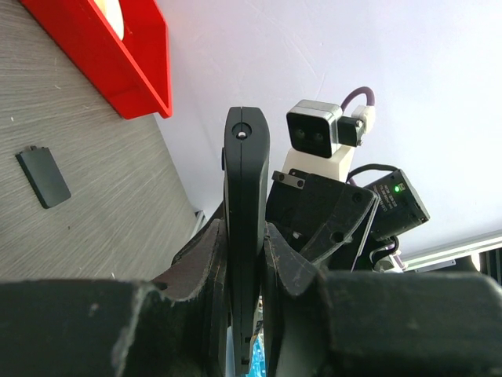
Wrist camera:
What would a ruler say the black battery cover is, lengthwise?
It measures roughly 6.1 cm.
I want to know how far the remote located at (245, 173) is from the black battery cover located at (44, 177).
Somewhere around 29.2 cm.
